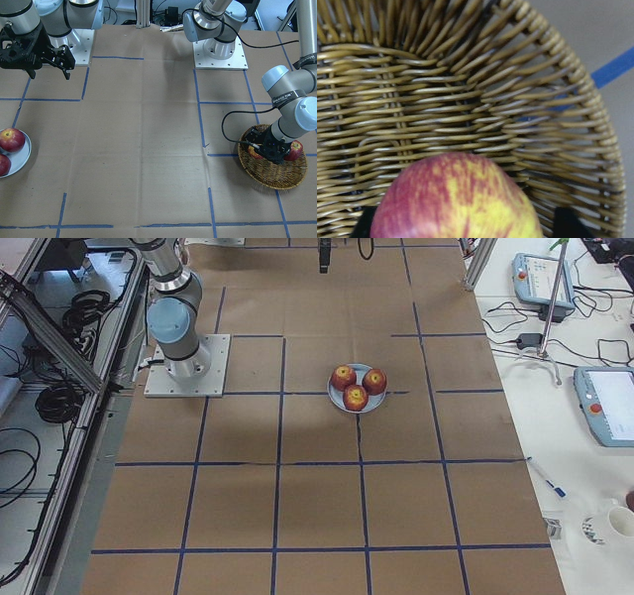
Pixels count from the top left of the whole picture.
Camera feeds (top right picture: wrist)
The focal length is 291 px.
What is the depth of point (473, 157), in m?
0.126
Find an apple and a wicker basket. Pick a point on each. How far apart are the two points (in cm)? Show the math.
Apple: pixel (456, 214), depth ≈ 10.4 cm
Wicker basket: pixel (422, 64), depth ≈ 17.2 cm
Gap across the image ≈ 6.8 cm
Depth gap = 17.2 − 10.4 = 6.8 cm
Distance = √(gap across the image² + depth gap²) = √(6.8² + 6.8²) = 9.6 cm
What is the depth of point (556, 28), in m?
0.167
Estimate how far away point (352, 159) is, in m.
0.177
